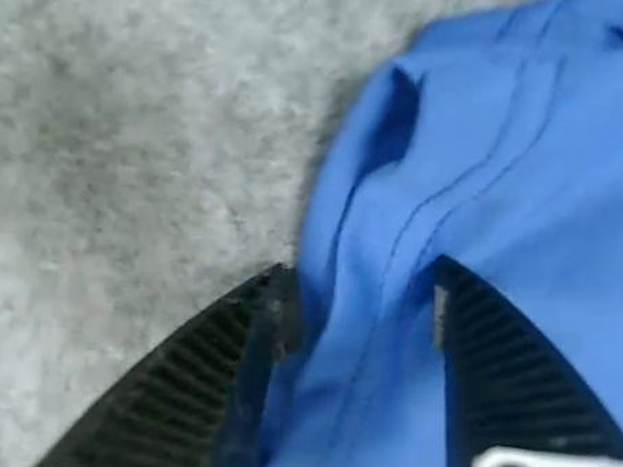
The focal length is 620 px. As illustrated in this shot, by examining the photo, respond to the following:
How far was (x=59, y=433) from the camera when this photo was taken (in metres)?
0.164

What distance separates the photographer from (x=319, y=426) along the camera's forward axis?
13.3cm

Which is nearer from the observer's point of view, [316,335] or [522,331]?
[522,331]

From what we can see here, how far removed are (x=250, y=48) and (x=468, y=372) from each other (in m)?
0.061

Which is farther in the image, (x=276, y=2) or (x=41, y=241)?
(x=41, y=241)

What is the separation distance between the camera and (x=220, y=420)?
92mm

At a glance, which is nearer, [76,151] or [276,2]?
[276,2]

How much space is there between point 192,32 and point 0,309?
0.080 m

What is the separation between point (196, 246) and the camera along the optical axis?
0.124 meters

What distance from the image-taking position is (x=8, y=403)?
0.159 meters

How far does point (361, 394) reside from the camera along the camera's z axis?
128 millimetres

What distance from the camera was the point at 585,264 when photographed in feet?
0.361

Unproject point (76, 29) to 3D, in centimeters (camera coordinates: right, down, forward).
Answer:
(-3.8, -3.3, 10.1)

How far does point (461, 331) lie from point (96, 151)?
72 mm

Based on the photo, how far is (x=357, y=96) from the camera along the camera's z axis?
0.101 m

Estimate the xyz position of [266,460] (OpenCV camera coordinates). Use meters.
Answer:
(-0.010, 0.049, 0.139)

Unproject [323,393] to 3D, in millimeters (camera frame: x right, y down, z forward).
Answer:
(2, 33, 129)

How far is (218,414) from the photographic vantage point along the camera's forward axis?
9.4 cm

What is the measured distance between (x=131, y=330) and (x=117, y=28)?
0.067m

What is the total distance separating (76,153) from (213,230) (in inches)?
1.11
